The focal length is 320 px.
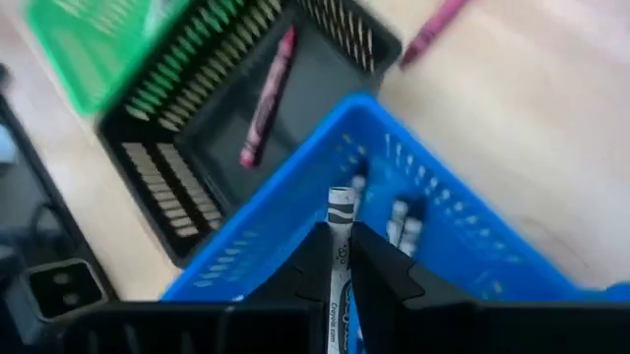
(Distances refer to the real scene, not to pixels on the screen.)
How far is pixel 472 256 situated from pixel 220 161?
0.165 metres

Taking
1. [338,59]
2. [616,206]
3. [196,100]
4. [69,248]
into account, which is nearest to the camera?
[616,206]

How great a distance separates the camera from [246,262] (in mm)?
188

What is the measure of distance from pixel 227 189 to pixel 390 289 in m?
0.169

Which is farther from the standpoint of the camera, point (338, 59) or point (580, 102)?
point (338, 59)

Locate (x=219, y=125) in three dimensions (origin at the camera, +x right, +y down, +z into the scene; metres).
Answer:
(-0.066, -0.038, 0.224)

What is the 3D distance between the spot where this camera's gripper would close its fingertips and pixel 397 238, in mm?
71

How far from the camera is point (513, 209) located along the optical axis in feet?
0.518

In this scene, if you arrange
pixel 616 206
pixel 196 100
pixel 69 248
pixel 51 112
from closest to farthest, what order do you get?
1. pixel 616 206
2. pixel 196 100
3. pixel 69 248
4. pixel 51 112

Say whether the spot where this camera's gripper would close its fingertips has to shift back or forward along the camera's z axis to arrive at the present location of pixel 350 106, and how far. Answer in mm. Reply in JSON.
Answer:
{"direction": "forward", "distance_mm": 24}

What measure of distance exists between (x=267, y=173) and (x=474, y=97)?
12.8 cm

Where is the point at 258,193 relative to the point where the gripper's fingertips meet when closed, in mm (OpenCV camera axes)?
(-36, -12, 38)

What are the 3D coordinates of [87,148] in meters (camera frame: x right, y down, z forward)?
(-0.197, -0.027, 0.277)

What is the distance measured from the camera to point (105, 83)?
0.228 m

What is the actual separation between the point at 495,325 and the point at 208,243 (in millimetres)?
143

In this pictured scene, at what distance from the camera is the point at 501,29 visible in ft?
0.541

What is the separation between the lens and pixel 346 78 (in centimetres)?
19.2

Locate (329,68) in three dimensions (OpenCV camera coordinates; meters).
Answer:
(0.010, -0.068, 0.197)

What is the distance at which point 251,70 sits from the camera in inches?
8.58

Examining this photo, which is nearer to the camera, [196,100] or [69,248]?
[196,100]

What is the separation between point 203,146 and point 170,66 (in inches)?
2.27

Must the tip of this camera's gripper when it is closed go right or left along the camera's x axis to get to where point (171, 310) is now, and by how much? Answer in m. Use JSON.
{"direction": "left", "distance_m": 0.026}

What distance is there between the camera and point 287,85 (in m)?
0.207

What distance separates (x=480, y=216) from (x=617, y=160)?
85 millimetres

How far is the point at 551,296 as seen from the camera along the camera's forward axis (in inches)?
4.29

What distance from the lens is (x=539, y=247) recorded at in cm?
15.3

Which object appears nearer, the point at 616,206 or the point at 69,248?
the point at 616,206
